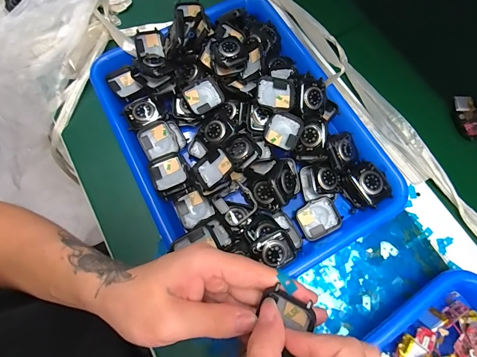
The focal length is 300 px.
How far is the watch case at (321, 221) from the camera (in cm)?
32.1
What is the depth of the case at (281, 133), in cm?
33.5
